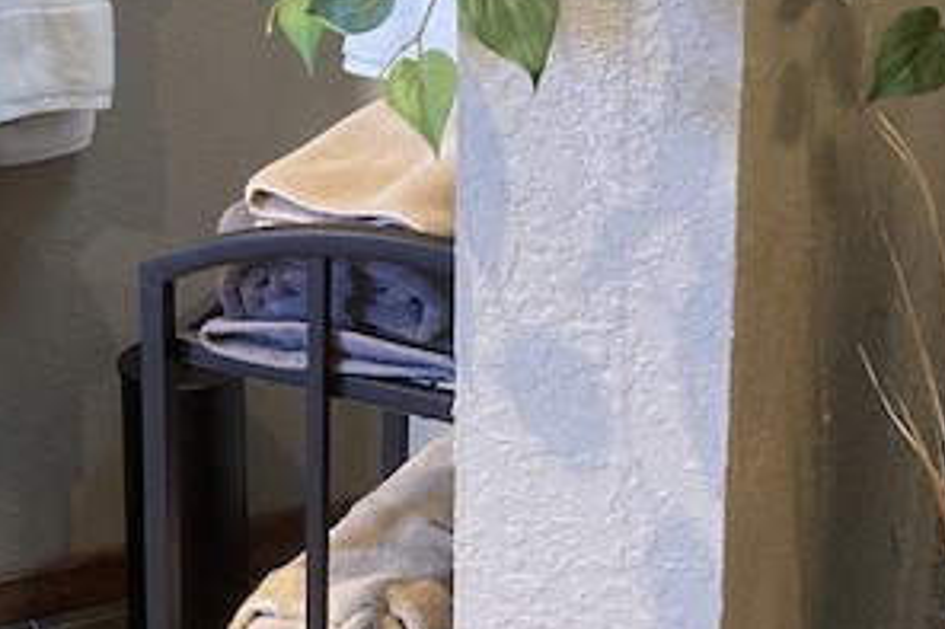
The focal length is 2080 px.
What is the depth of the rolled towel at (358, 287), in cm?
140.3
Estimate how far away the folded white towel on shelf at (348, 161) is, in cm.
143.8
